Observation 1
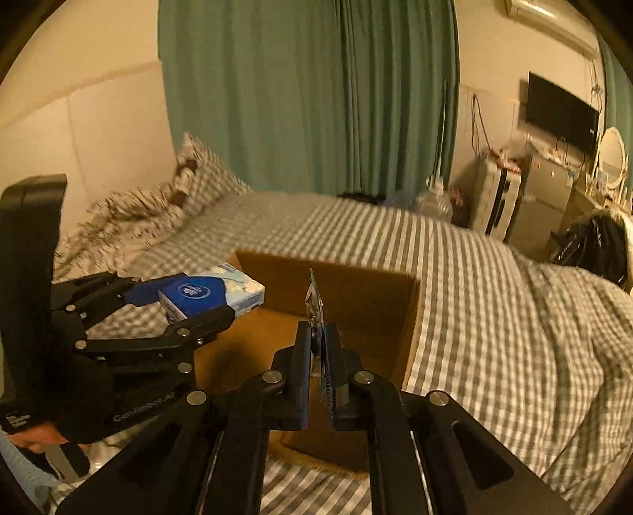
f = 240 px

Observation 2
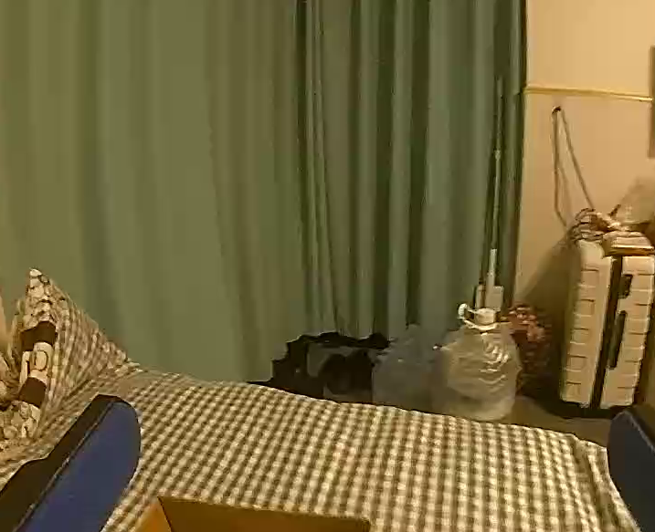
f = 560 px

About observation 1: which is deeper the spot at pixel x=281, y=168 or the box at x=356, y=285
The spot at pixel x=281, y=168
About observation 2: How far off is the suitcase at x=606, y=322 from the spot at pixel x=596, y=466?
48.8 inches
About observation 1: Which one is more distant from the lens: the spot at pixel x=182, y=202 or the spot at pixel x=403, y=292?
The spot at pixel x=182, y=202
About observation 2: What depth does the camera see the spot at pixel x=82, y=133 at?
46.9 inches
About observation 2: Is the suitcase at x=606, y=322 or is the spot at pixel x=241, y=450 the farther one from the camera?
The suitcase at x=606, y=322
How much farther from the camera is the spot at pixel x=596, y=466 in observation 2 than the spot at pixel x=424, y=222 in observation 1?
6.2 inches
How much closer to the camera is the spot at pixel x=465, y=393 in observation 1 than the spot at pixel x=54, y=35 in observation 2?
32.4 inches
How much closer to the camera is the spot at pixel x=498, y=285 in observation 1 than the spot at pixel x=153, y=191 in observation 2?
43.7 inches
